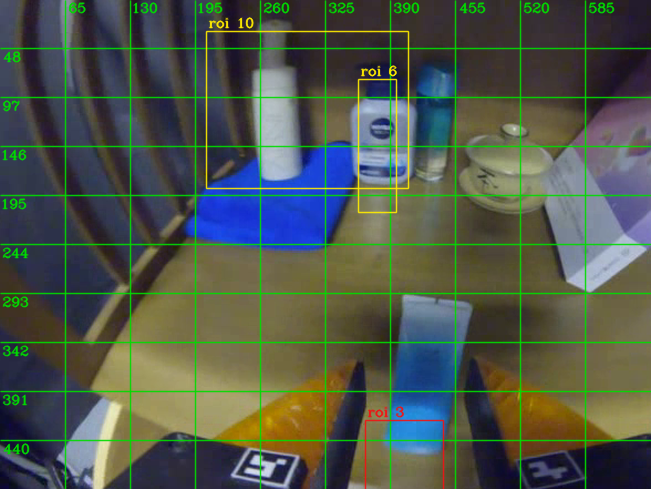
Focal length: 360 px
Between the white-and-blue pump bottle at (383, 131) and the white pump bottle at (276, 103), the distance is 10.7 centimetres.
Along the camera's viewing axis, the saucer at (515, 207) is 27.9 centimetres out.
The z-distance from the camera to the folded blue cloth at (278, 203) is 31.0 centimetres.
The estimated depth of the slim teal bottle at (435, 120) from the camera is 29.9 centimetres.
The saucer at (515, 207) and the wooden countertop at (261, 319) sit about 23.5 centimetres from each other.
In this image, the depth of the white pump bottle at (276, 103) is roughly 31.1 centimetres.
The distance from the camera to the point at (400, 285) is 25.2 centimetres.
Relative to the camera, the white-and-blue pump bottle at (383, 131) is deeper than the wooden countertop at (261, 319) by 5.9 centimetres.
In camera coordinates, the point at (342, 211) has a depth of 32.8 centimetres.
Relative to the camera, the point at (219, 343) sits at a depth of 23.2 centimetres.
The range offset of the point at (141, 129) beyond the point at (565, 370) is 7.3 centimetres.
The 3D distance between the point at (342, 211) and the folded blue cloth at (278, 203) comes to 6.1 centimetres.
